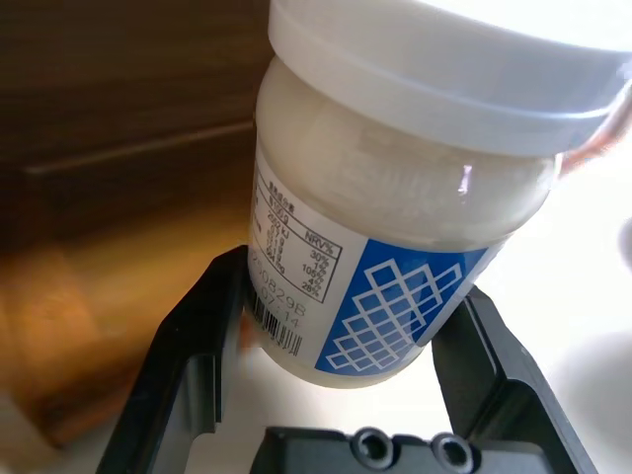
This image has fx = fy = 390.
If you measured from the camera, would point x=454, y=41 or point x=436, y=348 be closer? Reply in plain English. In this photo, of point x=454, y=41 and point x=436, y=348, the one closer to the camera is point x=454, y=41.
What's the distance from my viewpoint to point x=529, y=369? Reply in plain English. Seen from the camera, point x=529, y=369 lies at a depth of 7.0 centimetres.
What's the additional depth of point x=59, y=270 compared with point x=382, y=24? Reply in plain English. With point x=382, y=24 set to zero depth, point x=59, y=270 sits at 11.2 centimetres.
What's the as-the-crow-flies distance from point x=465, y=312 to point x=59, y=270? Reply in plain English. Going straight from point x=465, y=312 to point x=59, y=270 covers 15.9 centimetres.
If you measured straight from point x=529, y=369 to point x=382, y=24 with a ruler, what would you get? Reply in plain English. The 3D distance between point x=529, y=369 and point x=382, y=24 comes to 6.3 centimetres.
